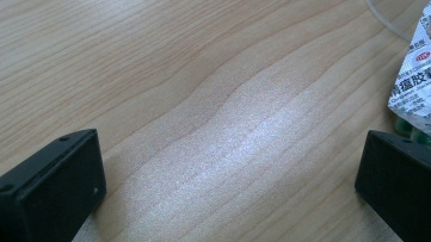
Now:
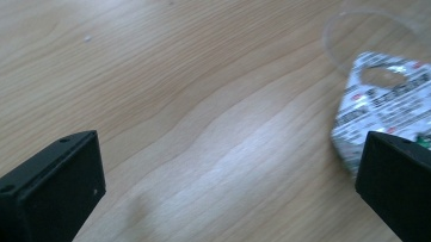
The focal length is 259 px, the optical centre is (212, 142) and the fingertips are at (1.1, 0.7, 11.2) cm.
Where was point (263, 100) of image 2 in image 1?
[298, 64]
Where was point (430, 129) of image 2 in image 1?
out of view
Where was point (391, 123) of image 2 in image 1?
out of view
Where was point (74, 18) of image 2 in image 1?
out of view
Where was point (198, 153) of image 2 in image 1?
[222, 126]
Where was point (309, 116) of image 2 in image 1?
[356, 83]
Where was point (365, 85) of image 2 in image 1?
out of view
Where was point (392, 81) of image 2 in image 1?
out of view
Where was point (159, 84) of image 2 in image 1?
[170, 44]
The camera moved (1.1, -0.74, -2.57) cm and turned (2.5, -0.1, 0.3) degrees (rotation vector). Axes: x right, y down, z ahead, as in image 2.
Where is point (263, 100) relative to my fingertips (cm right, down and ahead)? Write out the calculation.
Same point in image 1: (298, 64)
Lens distortion: small
Without the rotation = (298, 64) rotated by (-2.5, 0.1, -0.3) degrees = (297, 76)
Disparity in x = 297 - 263 = 34 px
Pixels from centre = 297 - 212 = 85 px
Depth = (focal length * move right - pixels from centre * move ahead) / disparity = (259 * 1.1 - 85 * (-2.57)) / 34 = (284.9 - (-218.45)) / 34 = 503.35 / 34 = 14.8 cm
Right of the camera = (x - centre x) * depth / focal length = (263 - 212) * 14.8 / 259 = 2.9 cm
Down from the camera = (y - centre y) * depth / focal length = (100 - 142) * 14.8 / 259 = -2.4 cm
Offset = (right, down, depth) - fingertips = (2.9, -2.4, 14.8) - (1.1, 0.7, 11.2) = (1.8, -3.1, 3.6) cm
Between the fingers? no
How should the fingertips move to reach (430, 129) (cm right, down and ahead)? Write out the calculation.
Same point in image 1: out of view, so can't triangulate
Depth ~ 12.5 cm
Right of the camera = (x - centre x) * depth / focal length = (430 - 212) * 12.5 / 259 = 10.5 cm
Down from the camera = (y - centre y) * depth / focal length = (129 - 142) * 12.5 / 259 = -0.6 cm
Offset = (right, down, depth) - fingertips = (10.5, -0.6, 12.5) - (1.1, 0.7, 11.2) = (9.4, -1.3, 1.3) cm
Between the fingers? no
